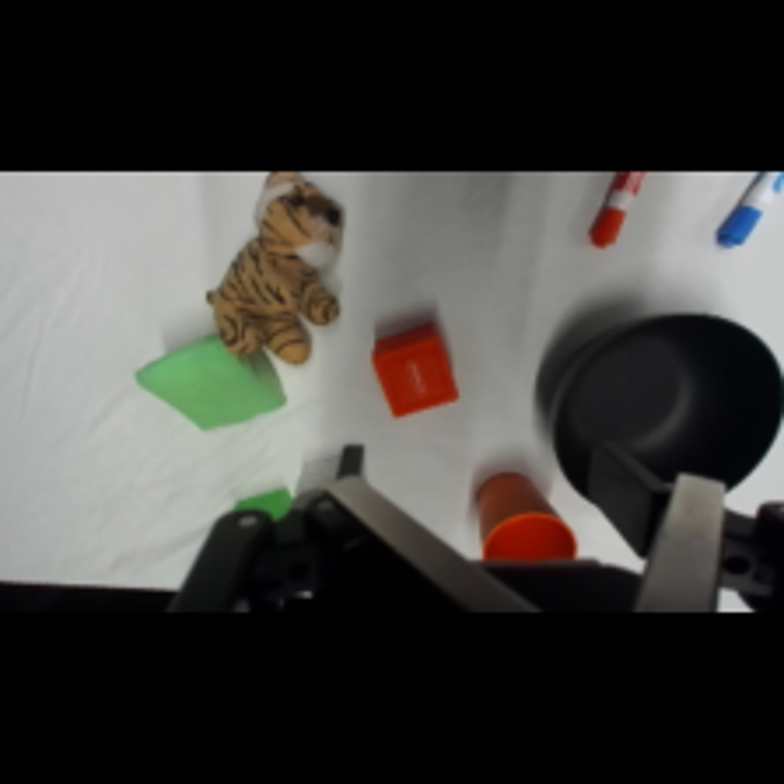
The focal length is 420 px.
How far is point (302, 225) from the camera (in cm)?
30.2
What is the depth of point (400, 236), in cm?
35.0
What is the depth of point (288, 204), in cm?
30.1
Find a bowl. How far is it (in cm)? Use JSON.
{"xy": [666, 411], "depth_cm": 39.1}
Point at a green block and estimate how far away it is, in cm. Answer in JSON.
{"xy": [211, 383], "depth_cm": 34.7}
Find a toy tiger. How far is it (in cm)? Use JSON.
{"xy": [281, 274], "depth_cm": 30.5}
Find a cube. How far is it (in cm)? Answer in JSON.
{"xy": [414, 372], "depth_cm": 33.8}
